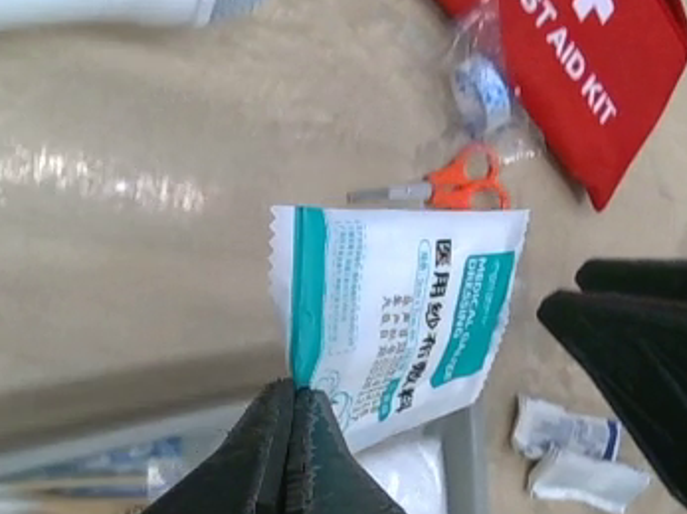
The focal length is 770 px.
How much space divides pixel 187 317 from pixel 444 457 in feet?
0.450

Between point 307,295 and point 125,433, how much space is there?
167 millimetres

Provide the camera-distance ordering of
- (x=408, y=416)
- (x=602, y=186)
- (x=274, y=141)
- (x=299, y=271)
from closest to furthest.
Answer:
(x=299, y=271) < (x=408, y=416) < (x=274, y=141) < (x=602, y=186)

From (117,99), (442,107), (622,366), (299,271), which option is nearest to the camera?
(299,271)

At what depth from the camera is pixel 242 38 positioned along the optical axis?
0.311 metres

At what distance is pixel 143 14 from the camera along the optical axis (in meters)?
0.259

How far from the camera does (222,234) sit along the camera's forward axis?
12.13 inches

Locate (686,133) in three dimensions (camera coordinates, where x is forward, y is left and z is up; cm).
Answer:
(48.5, -21.5, 7.8)

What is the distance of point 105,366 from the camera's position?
0.283m

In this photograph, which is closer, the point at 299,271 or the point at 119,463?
the point at 299,271

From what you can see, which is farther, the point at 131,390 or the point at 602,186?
the point at 602,186

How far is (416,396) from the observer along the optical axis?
7.52 inches

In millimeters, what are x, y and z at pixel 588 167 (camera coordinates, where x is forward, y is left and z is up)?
(403, -128, 47)

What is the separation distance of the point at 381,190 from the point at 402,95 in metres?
0.046

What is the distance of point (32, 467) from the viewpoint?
0.252 meters

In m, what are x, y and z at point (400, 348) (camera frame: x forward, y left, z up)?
(0.175, -0.013, -0.021)

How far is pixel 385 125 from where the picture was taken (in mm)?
352

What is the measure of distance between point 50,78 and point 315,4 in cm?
11.8

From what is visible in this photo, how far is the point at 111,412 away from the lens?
28.5 cm

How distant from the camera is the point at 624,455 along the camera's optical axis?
45.7 cm

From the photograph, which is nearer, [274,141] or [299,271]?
[299,271]

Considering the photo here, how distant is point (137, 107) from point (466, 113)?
0.153m

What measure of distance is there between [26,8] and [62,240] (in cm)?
7.9
